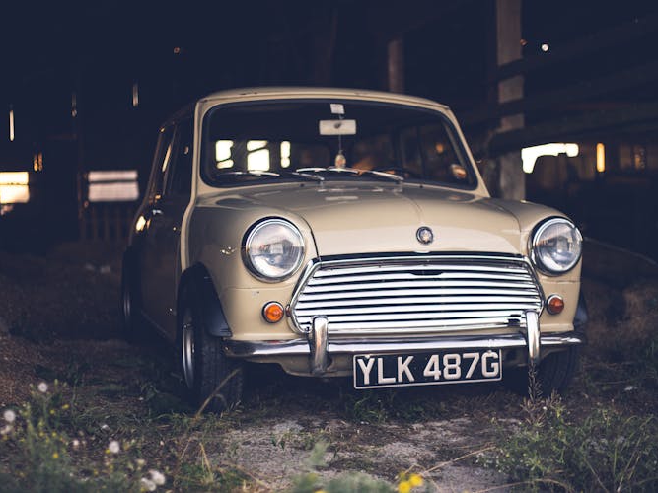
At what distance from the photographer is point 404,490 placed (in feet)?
6.71

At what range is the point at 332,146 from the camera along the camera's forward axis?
195 inches

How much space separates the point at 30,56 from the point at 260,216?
10.6 m

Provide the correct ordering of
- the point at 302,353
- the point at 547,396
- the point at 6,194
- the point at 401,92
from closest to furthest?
the point at 302,353 < the point at 547,396 < the point at 401,92 < the point at 6,194

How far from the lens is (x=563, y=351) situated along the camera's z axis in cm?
419

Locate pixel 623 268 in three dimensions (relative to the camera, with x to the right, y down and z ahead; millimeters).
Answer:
(1953, 147, 6106)

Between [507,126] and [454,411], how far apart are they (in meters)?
3.31

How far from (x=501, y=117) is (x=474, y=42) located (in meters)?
6.12

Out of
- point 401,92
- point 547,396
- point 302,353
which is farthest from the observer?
point 401,92

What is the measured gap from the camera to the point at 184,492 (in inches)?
115

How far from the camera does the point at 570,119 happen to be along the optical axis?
6.17 m

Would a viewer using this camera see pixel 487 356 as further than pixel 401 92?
No

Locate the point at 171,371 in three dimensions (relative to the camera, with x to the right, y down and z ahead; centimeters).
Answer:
(-85, 67, 493)

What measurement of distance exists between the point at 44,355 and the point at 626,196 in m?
6.37

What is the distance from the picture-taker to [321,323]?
11.7 ft

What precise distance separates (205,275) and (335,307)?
0.64 m

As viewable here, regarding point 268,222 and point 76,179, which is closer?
point 268,222

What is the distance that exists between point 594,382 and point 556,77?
10.7 m

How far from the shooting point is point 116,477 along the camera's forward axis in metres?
2.62

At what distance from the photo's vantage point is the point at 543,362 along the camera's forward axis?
4266mm

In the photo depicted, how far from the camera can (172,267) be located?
177 inches

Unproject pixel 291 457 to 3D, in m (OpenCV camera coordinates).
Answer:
(-0.14, 0.78, 3.42)
